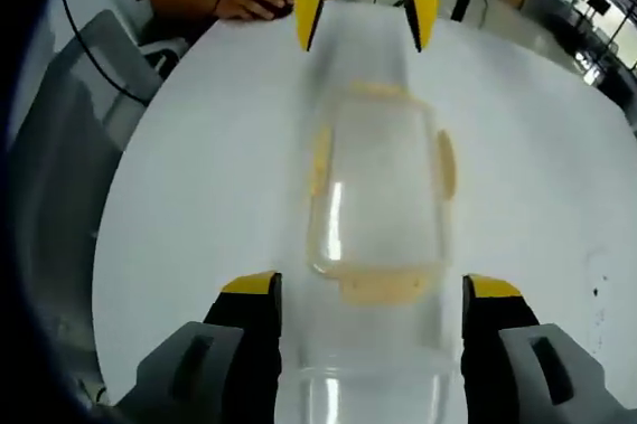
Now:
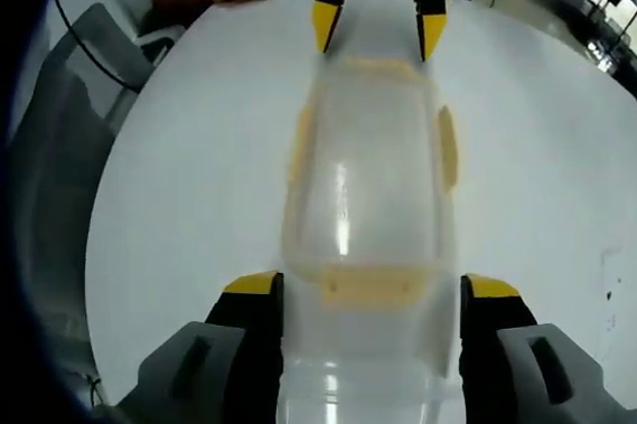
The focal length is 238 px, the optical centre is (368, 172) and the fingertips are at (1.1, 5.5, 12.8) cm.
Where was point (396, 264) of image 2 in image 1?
[403, 263]
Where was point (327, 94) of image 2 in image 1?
[337, 115]
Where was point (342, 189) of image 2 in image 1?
[350, 196]
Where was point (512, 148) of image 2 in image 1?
[502, 161]
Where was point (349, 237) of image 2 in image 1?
[359, 240]
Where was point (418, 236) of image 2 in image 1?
[422, 239]
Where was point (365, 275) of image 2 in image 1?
[376, 274]
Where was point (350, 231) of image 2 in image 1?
[360, 234]
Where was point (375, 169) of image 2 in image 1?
[381, 179]
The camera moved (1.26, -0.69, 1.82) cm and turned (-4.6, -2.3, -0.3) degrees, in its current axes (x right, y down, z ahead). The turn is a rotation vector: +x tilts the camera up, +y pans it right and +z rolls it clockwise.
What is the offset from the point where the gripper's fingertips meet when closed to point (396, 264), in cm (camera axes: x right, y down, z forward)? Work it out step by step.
In image 1: (403, 263)
Lens distortion: small
Corrected for the turn = (403, 263) rotated by (4.6, 2.3, 0.3) degrees = (411, 242)
Parallax in y = 242 - 264 = -22 px
Pixels from centre = 242 - 172 = 70 px
Depth = (focal length * move down - pixels from centre * move ahead) / parallax = (238 * (-0.69) - 70 * 1.82) / (-22) = (-164.22 - 127.4) / (-22) = -291.62 / (-22) = 13.3 cm
Right of the camera ~ 1.7 cm
Down from the camera ~ 5.4 cm
Offset = (right, down, depth) - fingertips = (1.7, 5.4, 13.3) - (1.1, 5.5, 12.8) = (0.6, -0.1, 0.5) cm
Between the fingers? yes
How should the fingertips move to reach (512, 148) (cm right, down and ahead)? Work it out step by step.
In image 1: (502, 161)
Lens distortion: too large to triangulate
Depth by eye ~ 19.0 cm
Right of the camera ~ 13.3 cm
Down from the camera ~ -2.3 cm
Offset = (right, down, depth) - fingertips = (13.3, -2.3, 19.0) - (1.1, 5.5, 12.8) = (12.2, -7.8, 6.2) cm
Between the fingers? no
